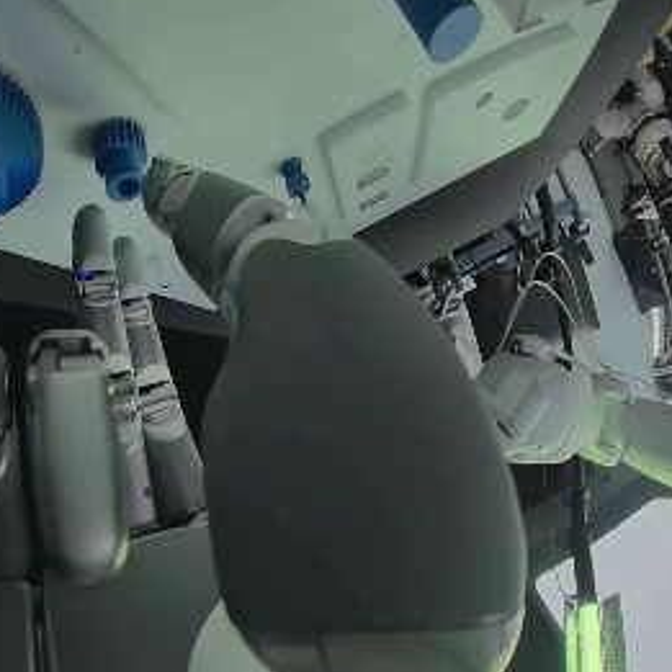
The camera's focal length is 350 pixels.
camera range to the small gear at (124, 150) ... 0.101 metres.
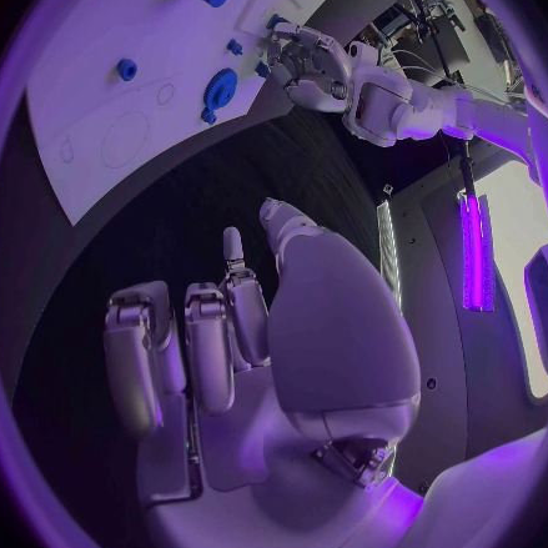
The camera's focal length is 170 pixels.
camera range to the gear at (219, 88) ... 0.177 metres.
